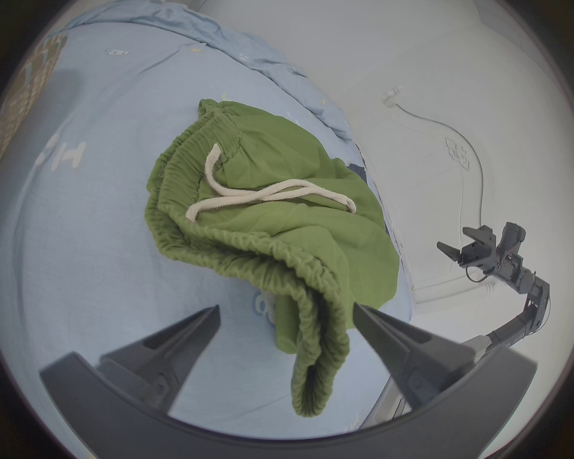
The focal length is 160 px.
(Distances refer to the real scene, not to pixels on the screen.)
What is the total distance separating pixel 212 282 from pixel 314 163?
201mm

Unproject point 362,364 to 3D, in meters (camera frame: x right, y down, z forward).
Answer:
(0.125, 0.221, 0.190)

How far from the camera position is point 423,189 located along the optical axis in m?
0.669

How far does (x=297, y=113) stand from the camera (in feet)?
1.315

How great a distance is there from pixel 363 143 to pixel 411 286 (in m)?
0.989

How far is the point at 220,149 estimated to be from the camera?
0.317 ft

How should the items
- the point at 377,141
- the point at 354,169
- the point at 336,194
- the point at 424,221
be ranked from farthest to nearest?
1. the point at 377,141
2. the point at 424,221
3. the point at 354,169
4. the point at 336,194

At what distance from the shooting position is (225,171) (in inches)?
4.24

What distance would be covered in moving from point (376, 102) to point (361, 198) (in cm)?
129.3

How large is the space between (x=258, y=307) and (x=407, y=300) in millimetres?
751

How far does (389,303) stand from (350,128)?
2.758 ft

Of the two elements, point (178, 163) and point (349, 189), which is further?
point (349, 189)

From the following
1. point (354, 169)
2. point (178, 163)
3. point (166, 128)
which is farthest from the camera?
point (354, 169)

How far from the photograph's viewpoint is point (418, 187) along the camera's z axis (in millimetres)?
691

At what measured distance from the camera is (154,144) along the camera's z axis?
0.102m

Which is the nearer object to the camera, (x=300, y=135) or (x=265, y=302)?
(x=265, y=302)

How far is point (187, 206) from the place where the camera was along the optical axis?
8.8cm

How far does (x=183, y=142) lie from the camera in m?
0.082

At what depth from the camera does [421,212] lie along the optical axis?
671mm

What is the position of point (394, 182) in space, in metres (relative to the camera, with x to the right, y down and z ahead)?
(0.650, -0.291, 0.801)

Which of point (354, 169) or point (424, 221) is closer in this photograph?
point (354, 169)

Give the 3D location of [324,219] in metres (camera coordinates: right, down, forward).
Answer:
(0.037, -0.011, 0.153)

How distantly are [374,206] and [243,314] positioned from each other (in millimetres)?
290
